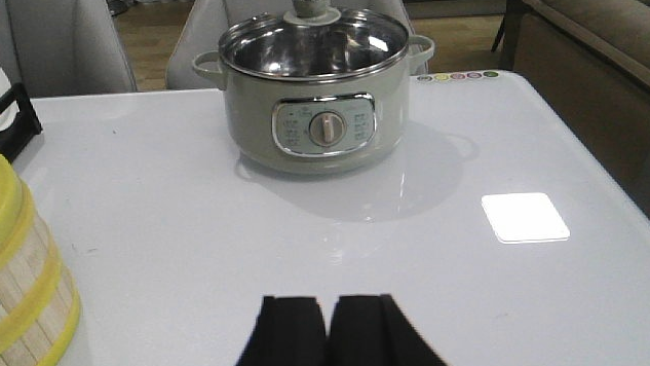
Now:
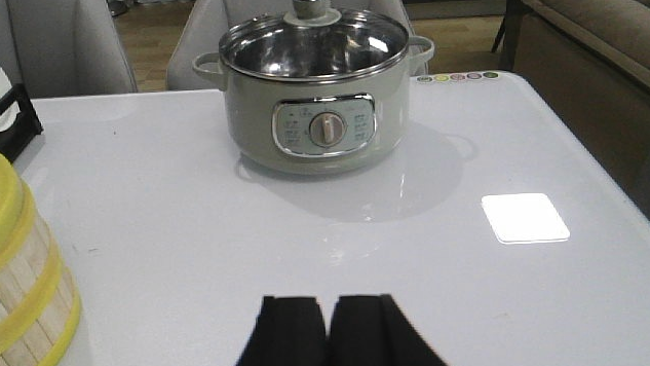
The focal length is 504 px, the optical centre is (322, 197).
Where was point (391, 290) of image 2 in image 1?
[391, 290]
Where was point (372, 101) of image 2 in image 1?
[372, 100]
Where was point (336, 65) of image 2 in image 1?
[336, 64]
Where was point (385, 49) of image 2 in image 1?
[385, 49]
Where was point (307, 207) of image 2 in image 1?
[307, 206]
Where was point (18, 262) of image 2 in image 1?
[18, 262]
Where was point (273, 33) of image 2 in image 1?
[273, 32]
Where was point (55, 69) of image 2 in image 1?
[55, 68]
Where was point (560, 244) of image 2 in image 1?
[560, 243]
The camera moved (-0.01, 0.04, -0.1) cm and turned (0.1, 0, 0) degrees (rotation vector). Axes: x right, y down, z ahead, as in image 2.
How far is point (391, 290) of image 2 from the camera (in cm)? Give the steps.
Match in image 1: (391, 290)
Lens distortion: small
With the camera's turn undone = (391, 290) rotated by (-0.1, 0, 0) degrees = (391, 291)
Parallax in y = 291 - 290 = 1 px, too small to triangulate
Depth ≈ 48.0 cm
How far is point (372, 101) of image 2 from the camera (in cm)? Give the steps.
Match in image 1: (372, 100)
Lens distortion: small
With the camera's turn undone = (372, 100) rotated by (-0.1, 0, 0) degrees = (372, 101)
Parallax in x = 372 - 372 = 0 px, too small to triangulate
Depth ≈ 57.2 cm
